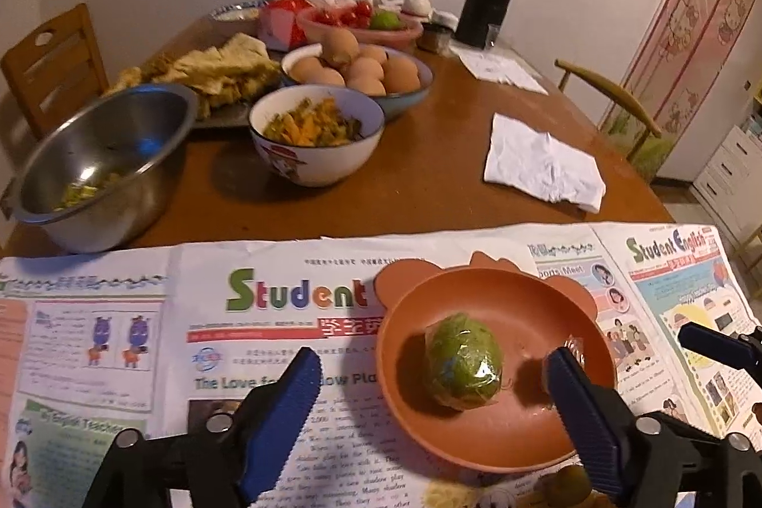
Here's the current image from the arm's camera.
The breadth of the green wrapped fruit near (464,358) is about 4.1 centimeters.
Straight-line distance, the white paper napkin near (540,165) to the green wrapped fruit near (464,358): 30.0 centimeters.
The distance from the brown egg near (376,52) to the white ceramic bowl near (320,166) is 25.5 centimeters.
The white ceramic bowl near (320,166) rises 5.2 centimeters from the tabletop.
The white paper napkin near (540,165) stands 1.8 centimeters high.
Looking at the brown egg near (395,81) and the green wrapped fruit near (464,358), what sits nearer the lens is the green wrapped fruit.
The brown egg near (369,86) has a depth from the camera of 33.6 centimeters.
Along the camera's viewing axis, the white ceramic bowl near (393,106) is 33.6 centimeters out.
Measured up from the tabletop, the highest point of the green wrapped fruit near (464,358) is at 4.3 centimeters.
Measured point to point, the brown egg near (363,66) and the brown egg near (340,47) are 3.7 centimeters apart.
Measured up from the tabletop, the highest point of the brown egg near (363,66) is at 5.5 centimeters.
